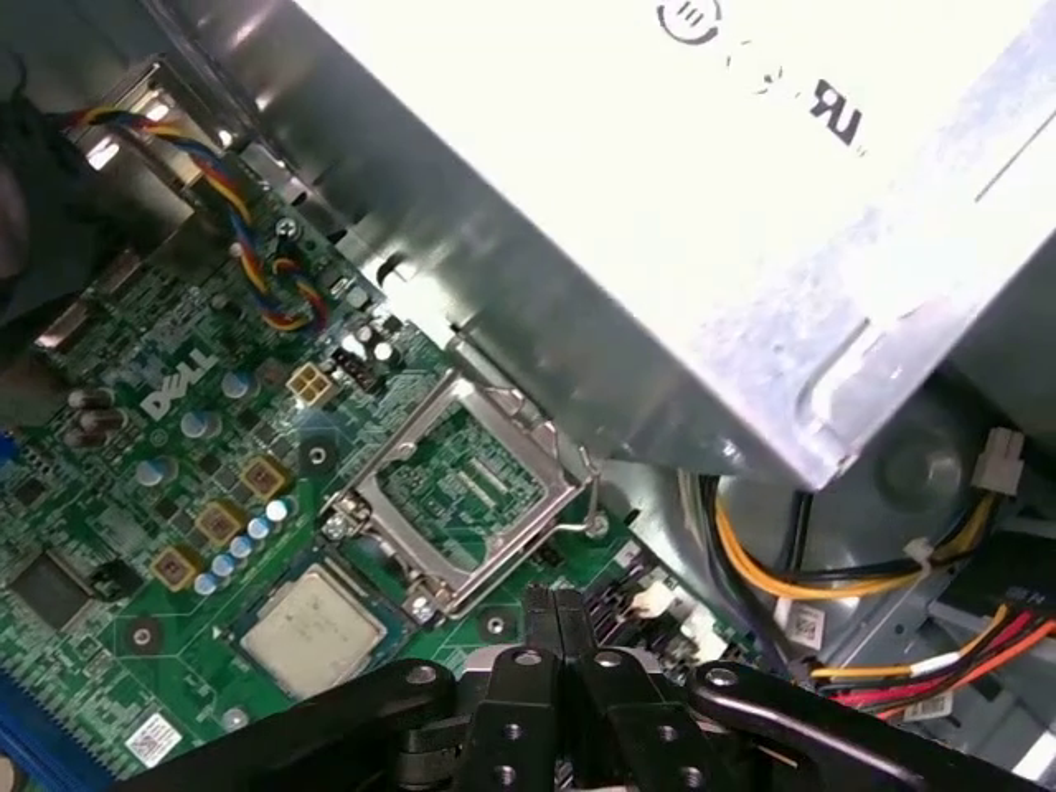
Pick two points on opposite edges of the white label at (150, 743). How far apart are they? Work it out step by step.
Physical span ≈ 1.3 cm
Endpoints: (137, 757), (170, 725)
Span in pixels = √((170 - 137)² + (757 - 725)²) = 46 px
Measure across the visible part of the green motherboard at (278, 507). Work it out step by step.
Physical span ≈ 15.8 cm
Endpoints: (63, 724), (436, 348)
Span in pixels = √((436 - 63)² + (724 - 348)²) = 530 px
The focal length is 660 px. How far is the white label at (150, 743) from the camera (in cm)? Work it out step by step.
Depth = focal length × physical span / span in pixels = 660 × 1.3 / 46 = 18.7 cm
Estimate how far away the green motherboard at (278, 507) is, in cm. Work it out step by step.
Depth = focal length × physical span / span in pixels = 660 × 15.8 / 530 = 19.7 cm
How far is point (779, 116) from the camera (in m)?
0.063
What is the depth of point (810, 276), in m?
0.063
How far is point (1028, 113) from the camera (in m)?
0.064
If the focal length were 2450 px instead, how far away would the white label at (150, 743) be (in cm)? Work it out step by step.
Depth = focal length × physical span / span in pixels = 2450 × 1.3 / 46 = 69.2 cm
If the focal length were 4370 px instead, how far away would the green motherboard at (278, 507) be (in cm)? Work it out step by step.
Depth = focal length × physical span / span in pixels = 4370 × 15.8 / 530 = 130.3 cm
